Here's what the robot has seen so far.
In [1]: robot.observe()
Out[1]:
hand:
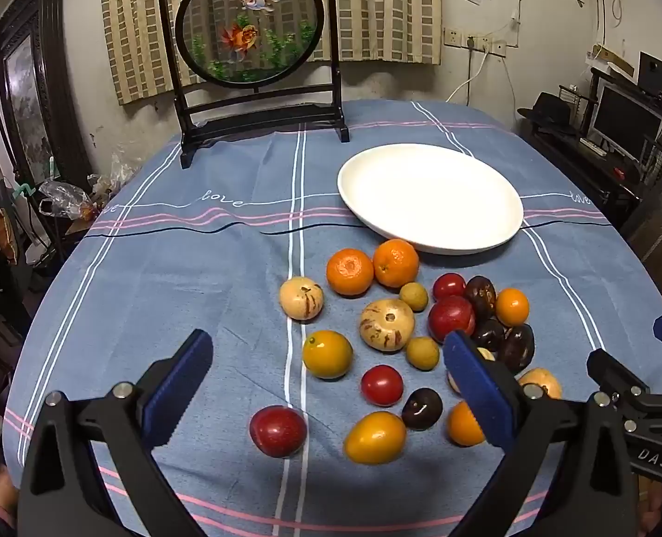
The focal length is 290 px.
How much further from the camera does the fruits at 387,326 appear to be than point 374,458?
The fruits at 387,326 sits deeper in the scene than point 374,458, by 6.4 centimetres.

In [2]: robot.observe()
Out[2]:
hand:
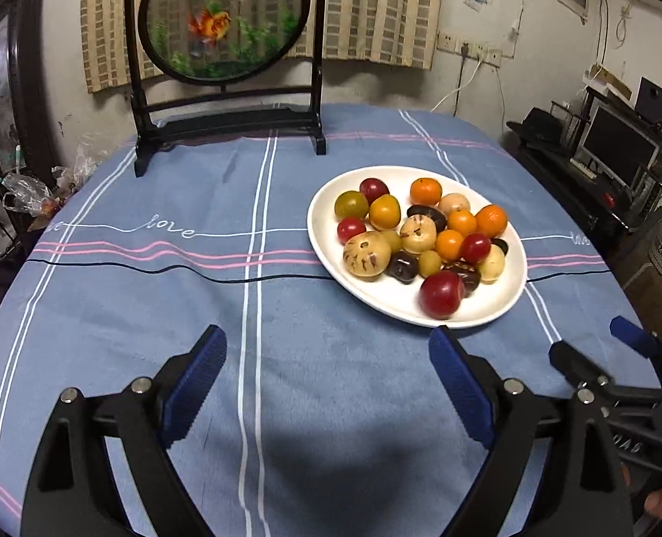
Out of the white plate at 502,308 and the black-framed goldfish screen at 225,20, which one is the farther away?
Given the white plate at 502,308 and the black-framed goldfish screen at 225,20, the farther one from the lens is the black-framed goldfish screen.

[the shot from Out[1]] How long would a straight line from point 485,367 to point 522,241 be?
As the crow flies, point 485,367 to point 522,241 is 30.5 centimetres.

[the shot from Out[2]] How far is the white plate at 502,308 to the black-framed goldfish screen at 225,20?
A string stretched from the white plate at 502,308 to the black-framed goldfish screen at 225,20 would measure 56.4 centimetres.

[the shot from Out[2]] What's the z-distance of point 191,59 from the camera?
The range from the camera to point 191,59 is 34.8 centimetres.

